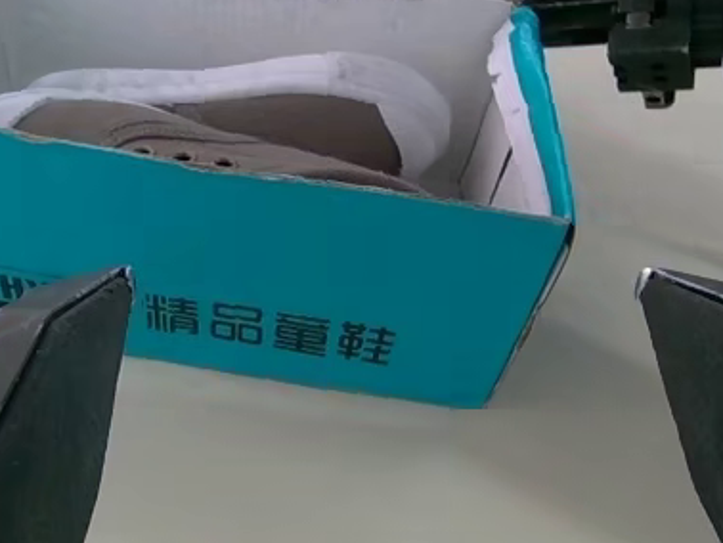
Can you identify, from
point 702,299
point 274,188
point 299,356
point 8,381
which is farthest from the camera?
point 299,356

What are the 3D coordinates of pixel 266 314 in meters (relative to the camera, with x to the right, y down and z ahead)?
(-0.030, 0.014, 0.234)

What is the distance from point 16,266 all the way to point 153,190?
61 millimetres

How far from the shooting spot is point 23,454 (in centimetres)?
6.5

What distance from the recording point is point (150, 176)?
0.20 meters

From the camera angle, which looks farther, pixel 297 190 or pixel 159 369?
pixel 159 369

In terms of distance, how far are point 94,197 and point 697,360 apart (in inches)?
6.63

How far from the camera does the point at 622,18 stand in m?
0.27

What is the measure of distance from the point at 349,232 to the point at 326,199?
0.50 inches

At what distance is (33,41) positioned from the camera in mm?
301

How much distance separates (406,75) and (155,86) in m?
0.09

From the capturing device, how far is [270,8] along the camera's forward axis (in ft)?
0.95

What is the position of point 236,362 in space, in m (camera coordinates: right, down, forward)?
(-0.042, 0.031, 0.252)

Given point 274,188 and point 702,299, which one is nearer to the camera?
point 702,299

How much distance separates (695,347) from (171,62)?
263mm

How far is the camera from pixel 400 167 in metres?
0.28

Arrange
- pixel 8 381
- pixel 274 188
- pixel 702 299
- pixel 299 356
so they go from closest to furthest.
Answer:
pixel 8 381, pixel 702 299, pixel 274 188, pixel 299 356

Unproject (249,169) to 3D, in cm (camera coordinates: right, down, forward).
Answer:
(-3.5, -3.2, 23.5)

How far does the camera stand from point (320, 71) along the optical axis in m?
0.26

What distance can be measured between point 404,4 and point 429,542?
19.2 cm

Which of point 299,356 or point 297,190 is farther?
point 299,356

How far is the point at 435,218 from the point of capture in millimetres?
203

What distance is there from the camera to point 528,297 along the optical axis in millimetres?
221
